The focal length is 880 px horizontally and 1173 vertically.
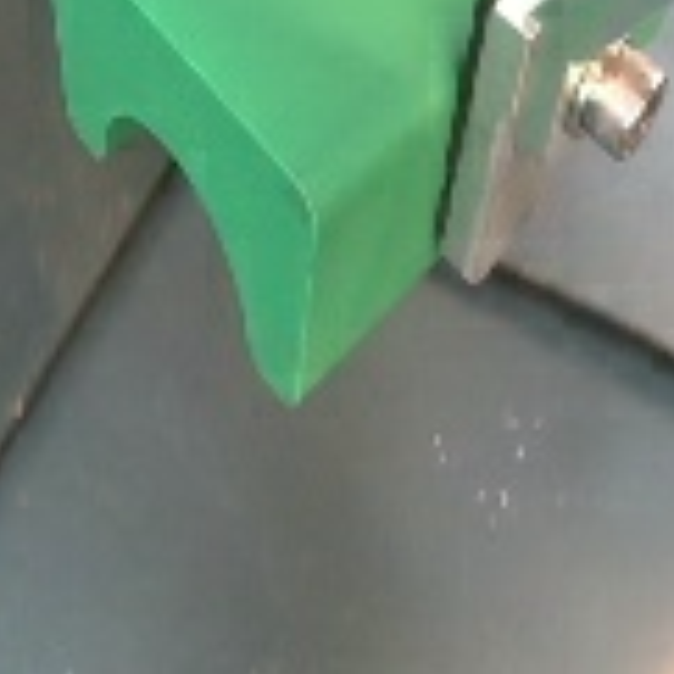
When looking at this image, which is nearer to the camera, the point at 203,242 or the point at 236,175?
the point at 236,175

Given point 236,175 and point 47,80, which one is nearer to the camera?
point 236,175

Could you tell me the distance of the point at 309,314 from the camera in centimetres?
12.2

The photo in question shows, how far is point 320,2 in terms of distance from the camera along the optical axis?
5.01 inches

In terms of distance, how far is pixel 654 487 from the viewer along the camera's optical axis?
0.876ft

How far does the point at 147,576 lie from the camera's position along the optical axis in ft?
0.780

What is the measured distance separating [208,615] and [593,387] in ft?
0.426

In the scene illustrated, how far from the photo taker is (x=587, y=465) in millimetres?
267

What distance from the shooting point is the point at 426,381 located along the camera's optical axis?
0.273m

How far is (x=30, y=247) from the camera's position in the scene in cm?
24.7

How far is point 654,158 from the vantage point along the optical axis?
270 millimetres

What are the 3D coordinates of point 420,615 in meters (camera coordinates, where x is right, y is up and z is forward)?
(0.022, -0.056, 0.242)

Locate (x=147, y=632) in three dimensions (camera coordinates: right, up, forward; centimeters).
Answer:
(-5.0, -5.8, 23.2)

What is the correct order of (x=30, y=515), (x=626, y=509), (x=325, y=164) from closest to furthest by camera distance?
(x=325, y=164) < (x=30, y=515) < (x=626, y=509)

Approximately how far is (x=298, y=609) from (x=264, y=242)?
0.133 m

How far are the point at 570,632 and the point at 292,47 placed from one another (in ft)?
0.550

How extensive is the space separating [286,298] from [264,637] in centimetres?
12.9

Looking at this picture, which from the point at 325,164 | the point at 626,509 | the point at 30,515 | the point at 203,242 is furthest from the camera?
the point at 203,242

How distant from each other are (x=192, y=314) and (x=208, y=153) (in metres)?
0.152

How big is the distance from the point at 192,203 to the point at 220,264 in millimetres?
22

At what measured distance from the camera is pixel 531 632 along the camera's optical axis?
244 millimetres

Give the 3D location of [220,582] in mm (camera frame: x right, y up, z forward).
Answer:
(-32, -50, 240)

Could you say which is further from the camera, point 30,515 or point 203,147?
point 30,515
